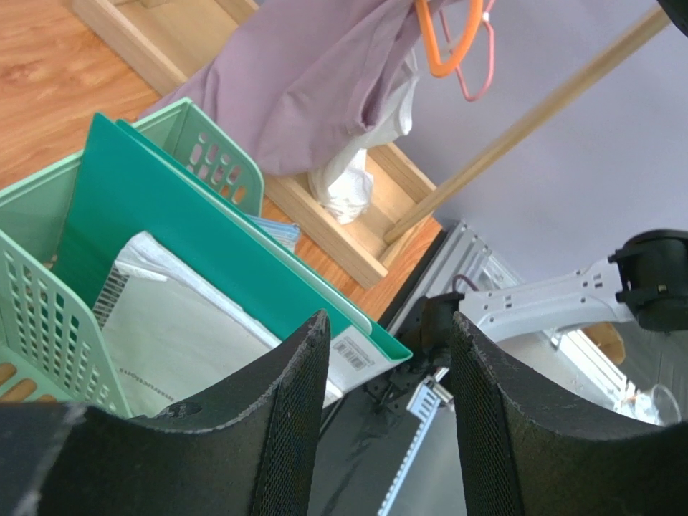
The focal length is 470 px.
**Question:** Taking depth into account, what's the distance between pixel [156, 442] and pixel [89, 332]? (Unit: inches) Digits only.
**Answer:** 11.7

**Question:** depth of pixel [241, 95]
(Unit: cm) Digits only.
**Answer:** 62.9

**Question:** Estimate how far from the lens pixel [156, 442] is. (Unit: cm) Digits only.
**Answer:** 4.5

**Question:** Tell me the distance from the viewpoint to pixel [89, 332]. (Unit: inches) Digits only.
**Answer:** 12.0

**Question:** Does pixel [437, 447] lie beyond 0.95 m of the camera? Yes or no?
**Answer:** no

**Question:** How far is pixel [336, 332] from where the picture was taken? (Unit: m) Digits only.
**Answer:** 0.316

